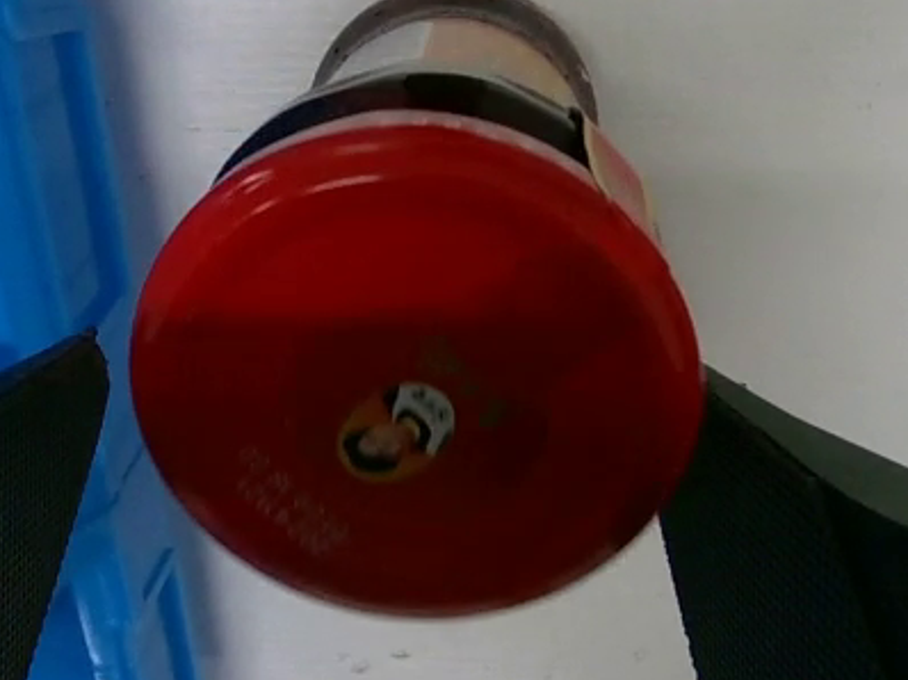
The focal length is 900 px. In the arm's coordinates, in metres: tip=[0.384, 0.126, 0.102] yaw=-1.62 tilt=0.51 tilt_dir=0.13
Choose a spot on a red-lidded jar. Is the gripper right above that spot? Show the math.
Red-lidded jar: at (418, 391)
Where the gripper would land: (368, 357)
Gap right in the image ≈ 0.011 m
Gap up in the image ≈ 0.020 m, after correcting for the viewing angle (in raw pixels, the point is below the landing spot)
Image right, in the arm's axes = (cos(yaw), sin(yaw)) = (cos(-1.62), sin(-1.62)) = (-0.049, -0.999)
Image up, in the arm's axes = (-sin(yaw), cos(yaw)) = (0.999, -0.049)
Move = gap right * image right + gap up * image up = 0.011 * (-0.049, -0.999) + 0.020 * (0.999, -0.049) = (0.019, -0.012) m
Goal = tip + move = (0.384, 0.126) + (0.019, -0.012) = (0.403, 0.114) m
Length of the move = sqrt(0.019^2 + (-0.012)^2) = 0.022 m
Lined up (within 0.02 m)? 0.022 >= 0.02, so no
